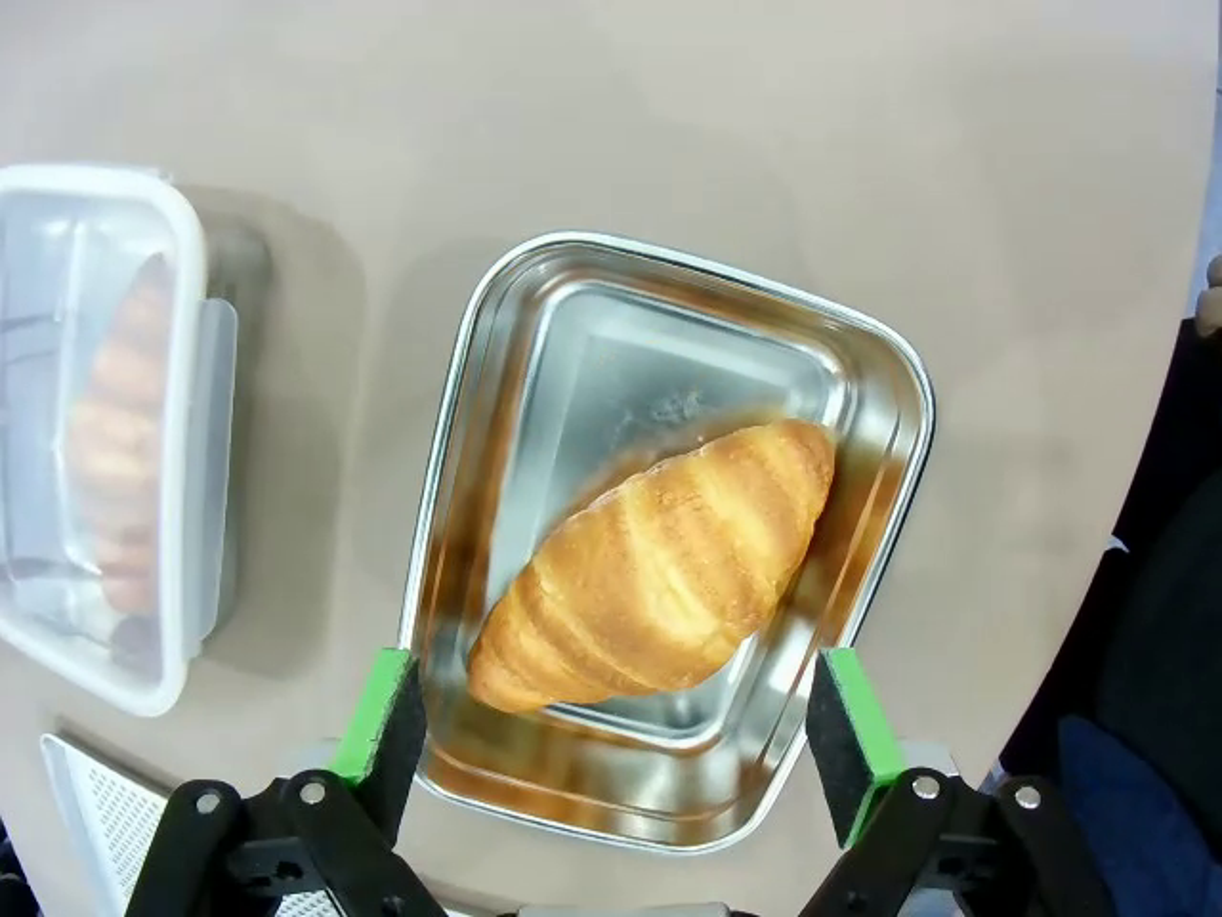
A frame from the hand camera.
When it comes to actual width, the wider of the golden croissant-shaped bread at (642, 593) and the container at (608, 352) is the container.
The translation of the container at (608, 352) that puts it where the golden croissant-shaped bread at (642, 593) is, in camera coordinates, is 1.0 cm to the right, 7.4 cm down and 2.6 cm back.
